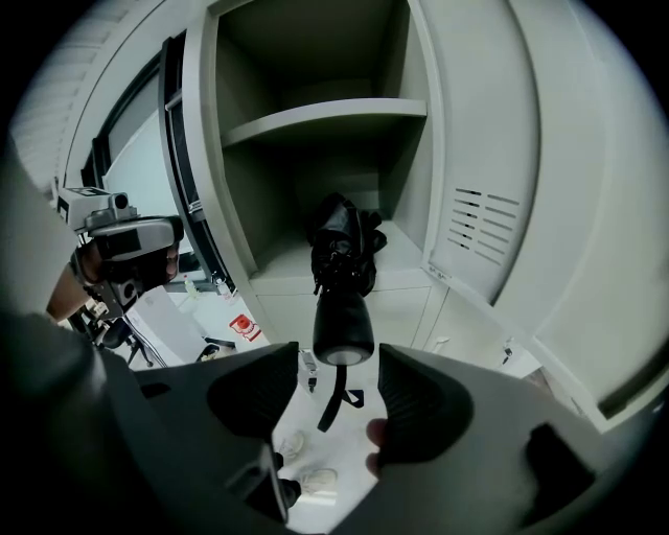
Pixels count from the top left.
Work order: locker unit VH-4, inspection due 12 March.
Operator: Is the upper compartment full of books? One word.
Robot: No
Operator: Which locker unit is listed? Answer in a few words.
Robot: Unit VH-4
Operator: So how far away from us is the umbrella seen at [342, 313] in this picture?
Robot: 9.6 centimeters.
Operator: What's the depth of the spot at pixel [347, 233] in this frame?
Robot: 12.8 centimeters.
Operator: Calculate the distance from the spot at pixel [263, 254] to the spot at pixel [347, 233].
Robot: 21.2 centimeters.
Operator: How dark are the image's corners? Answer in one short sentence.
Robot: The corners are black, as the wide-angle lens darkens the edges.
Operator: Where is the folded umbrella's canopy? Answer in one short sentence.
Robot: It is in the lower compartment of the open locker, below the shelf.
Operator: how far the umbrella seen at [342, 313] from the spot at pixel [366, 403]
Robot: 52.2 centimeters.
